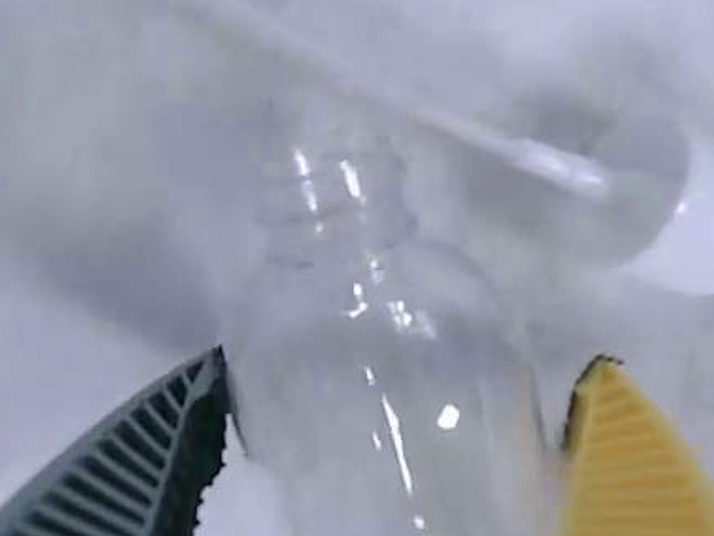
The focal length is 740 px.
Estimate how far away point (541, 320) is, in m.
0.130
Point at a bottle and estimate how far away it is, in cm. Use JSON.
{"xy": [382, 386], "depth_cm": 12.4}
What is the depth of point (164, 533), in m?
0.090
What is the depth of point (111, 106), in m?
0.115
